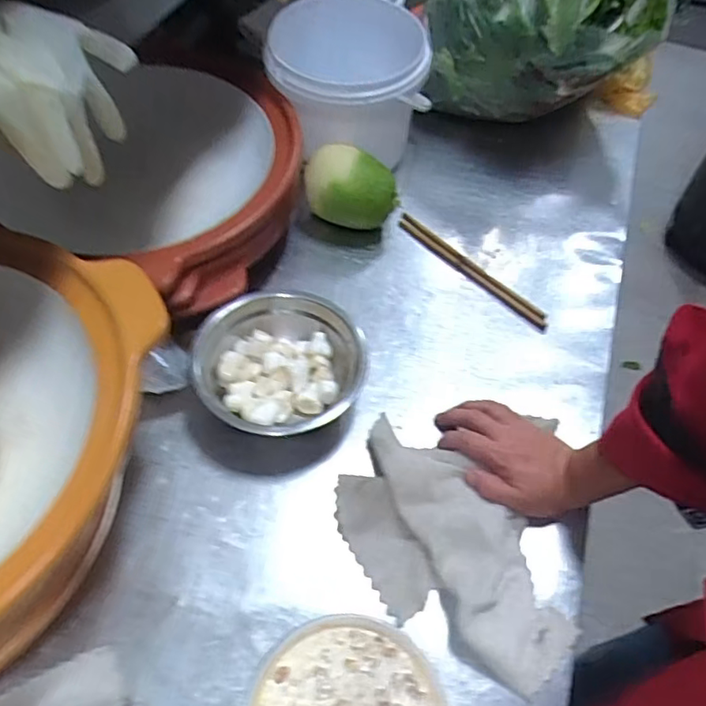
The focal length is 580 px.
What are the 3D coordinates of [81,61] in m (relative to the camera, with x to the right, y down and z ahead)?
(-0.190, -0.204, 0.408)

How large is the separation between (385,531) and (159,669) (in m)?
0.216

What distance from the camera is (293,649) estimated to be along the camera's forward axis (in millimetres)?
425

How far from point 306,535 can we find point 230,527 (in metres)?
0.072

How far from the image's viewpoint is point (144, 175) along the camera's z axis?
69.4cm

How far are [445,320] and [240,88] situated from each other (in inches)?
15.49

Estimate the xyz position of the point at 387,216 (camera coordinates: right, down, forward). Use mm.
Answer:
(45, -177, 756)

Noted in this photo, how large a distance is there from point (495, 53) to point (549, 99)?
121 mm

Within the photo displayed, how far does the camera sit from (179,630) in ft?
1.570

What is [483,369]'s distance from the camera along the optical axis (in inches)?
26.28

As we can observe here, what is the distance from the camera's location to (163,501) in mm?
545

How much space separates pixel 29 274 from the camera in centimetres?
48.9

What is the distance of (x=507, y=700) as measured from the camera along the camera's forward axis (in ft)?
1.521

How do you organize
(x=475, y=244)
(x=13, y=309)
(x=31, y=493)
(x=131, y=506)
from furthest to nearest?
(x=475, y=244) → (x=131, y=506) → (x=13, y=309) → (x=31, y=493)

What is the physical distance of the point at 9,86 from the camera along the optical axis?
0.364 metres

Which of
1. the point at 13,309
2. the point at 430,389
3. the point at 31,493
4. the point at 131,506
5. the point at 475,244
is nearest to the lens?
the point at 31,493

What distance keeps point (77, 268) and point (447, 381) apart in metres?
0.388

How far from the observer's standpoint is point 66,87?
15.38 inches

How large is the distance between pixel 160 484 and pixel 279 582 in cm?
14.9

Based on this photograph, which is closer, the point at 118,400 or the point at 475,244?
the point at 118,400

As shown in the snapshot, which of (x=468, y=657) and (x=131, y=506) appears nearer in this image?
(x=468, y=657)

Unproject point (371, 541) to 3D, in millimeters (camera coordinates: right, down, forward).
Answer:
(17, 172, 527)

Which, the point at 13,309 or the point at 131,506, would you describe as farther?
the point at 131,506
